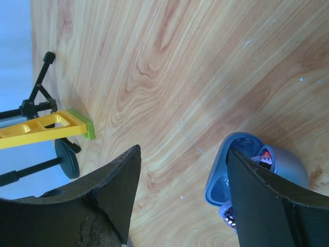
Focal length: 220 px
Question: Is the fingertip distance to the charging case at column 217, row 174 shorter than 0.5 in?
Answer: Nope.

